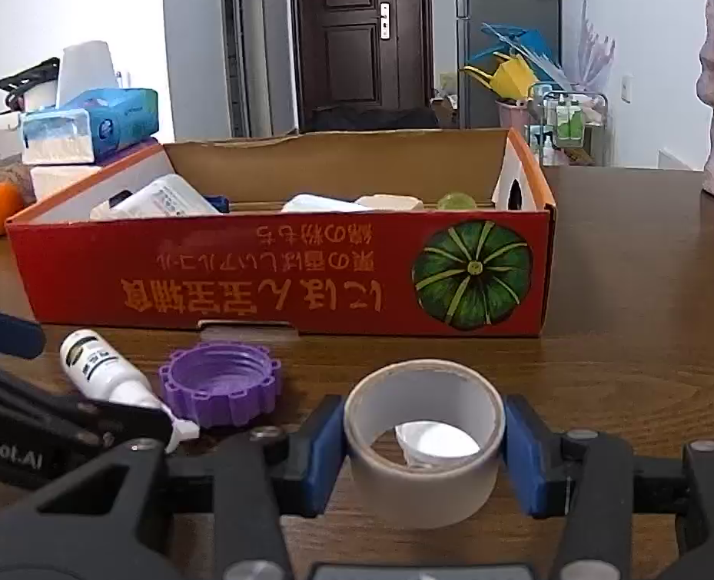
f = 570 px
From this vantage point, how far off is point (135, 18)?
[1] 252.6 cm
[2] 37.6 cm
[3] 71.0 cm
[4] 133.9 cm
[1]
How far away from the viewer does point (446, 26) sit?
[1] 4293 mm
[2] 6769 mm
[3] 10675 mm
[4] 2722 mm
[1]
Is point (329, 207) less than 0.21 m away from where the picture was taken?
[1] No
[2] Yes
[1]
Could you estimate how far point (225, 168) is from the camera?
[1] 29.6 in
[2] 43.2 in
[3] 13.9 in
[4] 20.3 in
[4]
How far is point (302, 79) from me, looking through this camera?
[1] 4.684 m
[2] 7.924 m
[1]
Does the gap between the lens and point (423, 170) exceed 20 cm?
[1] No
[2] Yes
[2]
